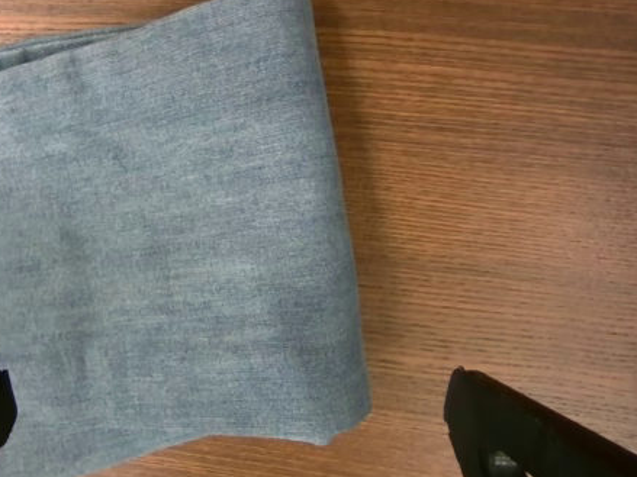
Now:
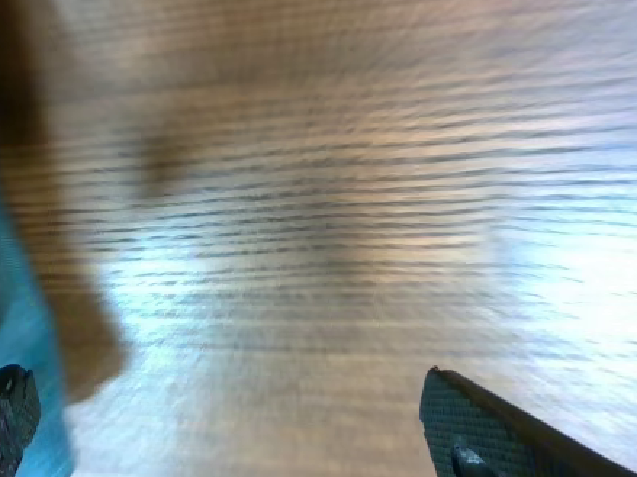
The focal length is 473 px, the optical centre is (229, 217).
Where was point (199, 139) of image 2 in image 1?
[505, 303]
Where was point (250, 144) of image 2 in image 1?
[529, 310]
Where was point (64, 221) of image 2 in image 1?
[412, 330]
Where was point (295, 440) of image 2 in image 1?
out of view
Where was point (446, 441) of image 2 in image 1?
on the gripper
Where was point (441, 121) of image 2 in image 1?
[620, 317]
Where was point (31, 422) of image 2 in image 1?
on the gripper
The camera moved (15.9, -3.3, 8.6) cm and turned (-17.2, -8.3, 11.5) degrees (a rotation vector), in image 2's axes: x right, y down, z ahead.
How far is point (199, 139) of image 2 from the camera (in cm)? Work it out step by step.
Match in image 1: (505, 303)
Lens distortion: small
Corrected for the turn = (505, 303) rotated by (17.2, 8.3, -11.5) degrees = (607, 91)
Shift in x = 607 - 199 = 408 px
Pixels from centre = 607 - 229 = 378 px
Depth = (focal length * move right - pixels from centre * move ahead) / shift = (473 * 15.9 - 378 * 8.6) / 408 = (7520.7 - 3250.8) / 408 = 4269.9 / 408 = 10.5 cm
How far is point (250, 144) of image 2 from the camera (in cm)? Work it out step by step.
Match in image 1: (529, 310)
Lens distortion: small
Corrected for the turn = (529, 310) rotated by (17.2, 8.3, -11.5) degrees = (637, 93)
Shift in x = 637 - 250 = 387 px
Pixels from centre = 637 - 229 = 408 px
Depth = (focal length * move right - pixels from centre * move ahead) / shift = (473 * 15.9 - 408 * 8.6) / 387 = (7520.7 - 3508.8) / 387 = 4011.9 / 387 = 10.4 cm
